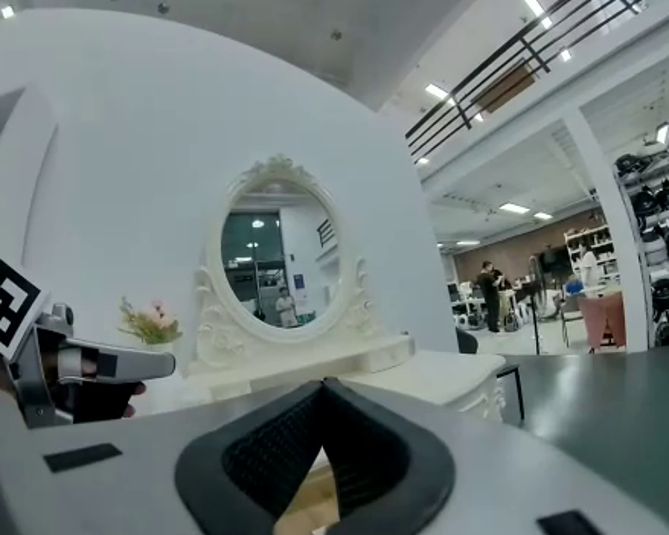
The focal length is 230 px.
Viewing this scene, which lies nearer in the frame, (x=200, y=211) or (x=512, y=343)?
(x=200, y=211)

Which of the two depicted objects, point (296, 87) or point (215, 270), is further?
point (296, 87)

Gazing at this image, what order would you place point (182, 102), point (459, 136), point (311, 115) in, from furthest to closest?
point (459, 136)
point (311, 115)
point (182, 102)

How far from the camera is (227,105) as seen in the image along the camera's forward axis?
83.5 centimetres

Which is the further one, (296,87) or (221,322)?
(296,87)

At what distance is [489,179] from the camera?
2.948 metres

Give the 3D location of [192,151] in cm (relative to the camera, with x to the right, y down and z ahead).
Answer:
(-53.3, -44.2, 73.2)

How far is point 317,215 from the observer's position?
923mm

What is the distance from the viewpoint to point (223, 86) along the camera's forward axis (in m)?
0.851

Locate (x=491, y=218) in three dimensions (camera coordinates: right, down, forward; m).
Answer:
(3.220, -0.992, 4.204)

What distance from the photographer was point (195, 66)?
0.816m

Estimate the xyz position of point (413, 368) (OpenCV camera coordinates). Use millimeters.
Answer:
(256, 323, 692)

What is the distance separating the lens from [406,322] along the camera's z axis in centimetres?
96.2

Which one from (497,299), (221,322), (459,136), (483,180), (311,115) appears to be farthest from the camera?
(497,299)

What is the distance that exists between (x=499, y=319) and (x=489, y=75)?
409.0cm

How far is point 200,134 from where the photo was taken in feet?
2.483

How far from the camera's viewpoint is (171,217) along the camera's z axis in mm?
663

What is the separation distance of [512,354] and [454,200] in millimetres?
2551

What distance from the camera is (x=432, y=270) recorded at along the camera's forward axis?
1144mm

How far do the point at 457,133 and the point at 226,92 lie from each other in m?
3.079

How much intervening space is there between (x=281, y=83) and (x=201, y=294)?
1.125m

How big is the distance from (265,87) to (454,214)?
157.04 inches

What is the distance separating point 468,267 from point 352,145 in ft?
15.464
